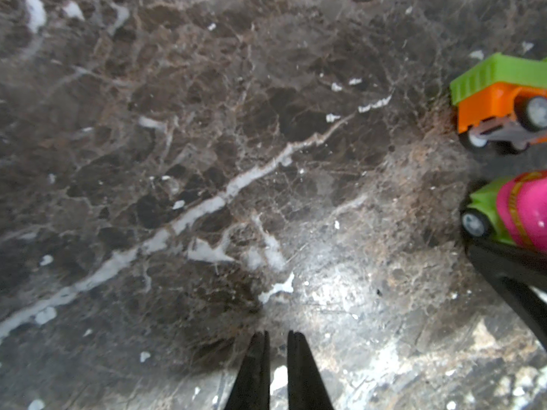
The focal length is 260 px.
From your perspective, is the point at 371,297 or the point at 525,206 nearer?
the point at 525,206

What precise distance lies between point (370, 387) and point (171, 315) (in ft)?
0.325

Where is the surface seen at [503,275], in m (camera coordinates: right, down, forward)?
(0.100, 0.029, 0.110)

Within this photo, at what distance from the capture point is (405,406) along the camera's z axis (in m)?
0.128

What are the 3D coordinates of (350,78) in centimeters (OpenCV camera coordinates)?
(3.5, -5.5, 11.6)

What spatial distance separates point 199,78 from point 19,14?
70 millimetres

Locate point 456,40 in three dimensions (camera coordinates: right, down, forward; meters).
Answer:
(0.089, -0.075, 0.121)

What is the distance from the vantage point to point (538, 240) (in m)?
0.096

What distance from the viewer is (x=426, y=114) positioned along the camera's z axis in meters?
0.121

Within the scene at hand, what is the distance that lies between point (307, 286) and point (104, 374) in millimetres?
92

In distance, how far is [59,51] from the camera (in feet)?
0.332

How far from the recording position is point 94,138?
4.11 inches

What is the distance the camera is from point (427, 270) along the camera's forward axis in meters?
0.125

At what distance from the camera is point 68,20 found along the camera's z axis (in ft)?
0.331

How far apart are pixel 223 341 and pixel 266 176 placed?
0.071 m

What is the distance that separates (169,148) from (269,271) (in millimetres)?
66

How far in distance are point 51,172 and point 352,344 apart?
148 millimetres

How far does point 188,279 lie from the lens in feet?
0.367

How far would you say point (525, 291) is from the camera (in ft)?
0.349
